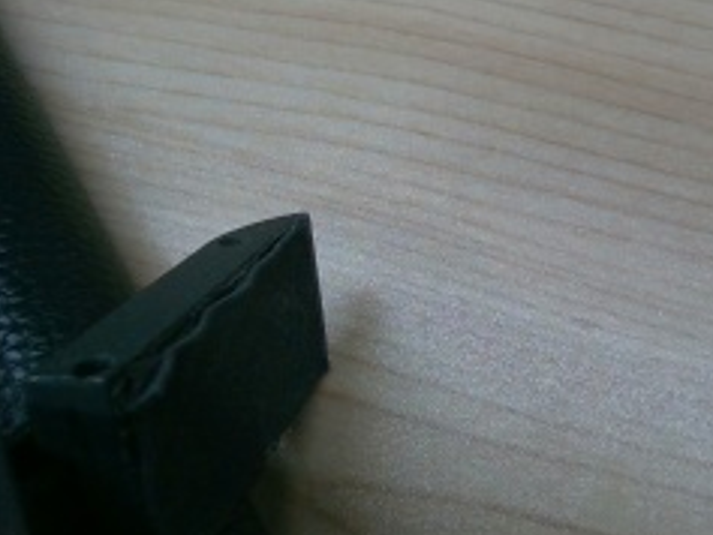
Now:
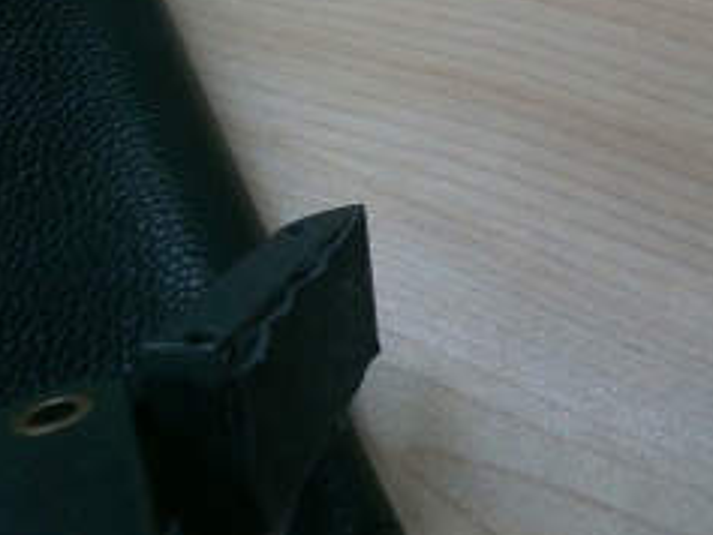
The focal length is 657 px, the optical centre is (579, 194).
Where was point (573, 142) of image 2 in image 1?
[492, 83]
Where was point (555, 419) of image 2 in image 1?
[495, 423]
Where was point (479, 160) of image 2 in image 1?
[379, 116]
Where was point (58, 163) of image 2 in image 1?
out of view
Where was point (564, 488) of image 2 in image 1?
[512, 509]
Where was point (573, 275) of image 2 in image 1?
[503, 242]
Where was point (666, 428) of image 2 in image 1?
[633, 418]
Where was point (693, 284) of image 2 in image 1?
[651, 237]
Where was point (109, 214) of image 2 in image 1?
out of view
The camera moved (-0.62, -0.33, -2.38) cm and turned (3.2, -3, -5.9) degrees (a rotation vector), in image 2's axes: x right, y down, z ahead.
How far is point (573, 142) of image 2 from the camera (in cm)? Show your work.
Match in image 1: (492, 83)
Lens distortion: small
Without the rotation = (492, 83) rotated by (-3.2, 3, 5.9) degrees = (537, 114)
Parallax in x = 537 - 573 = -36 px
Pixels from centre = 537 - 579 = -42 px
Depth = (focal length * move right - pixels from centre * move ahead) / parallax = (657 * (-0.62) - (-42) * (-2.38)) / (-36) = (-407.34 - 99.96) / (-36) = -507.3 / (-36) = 14.1 cm
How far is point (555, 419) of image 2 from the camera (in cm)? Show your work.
Match in image 1: (495, 423)
Lens distortion: small
Without the rotation = (495, 423) rotated by (-3.2, 3, 5.9) degrees = (503, 455)
Parallax in x = 503 - 555 = -52 px
Pixels from centre = 503 - 579 = -76 px
Depth = (focal length * move right - pixels from centre * move ahead) / parallax = (657 * (-0.62) - (-76) * (-2.38)) / (-52) = (-407.34 - 180.88) / (-52) = -588.22 / (-52) = 11.3 cm
